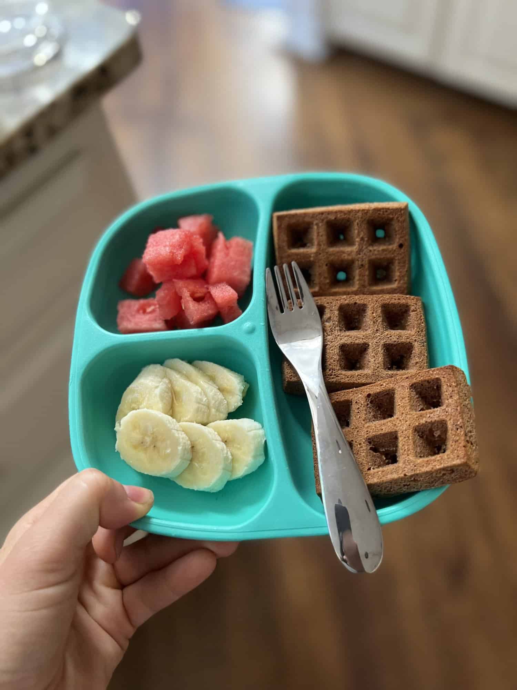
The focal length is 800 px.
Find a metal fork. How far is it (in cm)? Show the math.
Pixel: (328, 432)
Opposite edges: (276, 267), (367, 570)
Apparent size = √((367 − 276)² + (570 − 267)²) = 316 px
Real size ≈ 14.0 cm
Depth = focal length × real size ÷ apparent size = 800 × 14.0 ÷ 316 = 35.4 cm
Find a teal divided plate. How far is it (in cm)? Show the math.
Pixel: (237, 352)
Opposite edges: (140, 528), (336, 175)
Apparent size = √((336 − 140)² + (528 − 175)²) = 404 px
Real size ≈ 19.8 cm
Depth = focal length × real size ÷ apparent size = 800 × 19.8 ÷ 404 = 39.2 cm
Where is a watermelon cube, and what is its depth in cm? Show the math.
Pixel: (174, 255)
Opposite edges: (143, 254), (205, 256)
Apparent size = √((205 − 143)² + (256 − 254)²) = 62 px
Real size ≈ 3.1 cm
Depth = focal length × real size ÷ apparent size = 800 × 3.1 ÷ 62 = 40.0 cm
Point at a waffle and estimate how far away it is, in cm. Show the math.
Pixel: (409, 430)
Opposite edges: (313, 443), (473, 422)
Apparent size = √((473 − 313)² + (443 − 422)²) = 161 px
Real size ≈ 7.3 cm
Depth = focal length × real size ÷ apparent size = 800 × 7.3 ÷ 161 = 36.3 cm
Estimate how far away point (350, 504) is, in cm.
34.5
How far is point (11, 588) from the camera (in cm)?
32.8
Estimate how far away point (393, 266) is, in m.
0.415
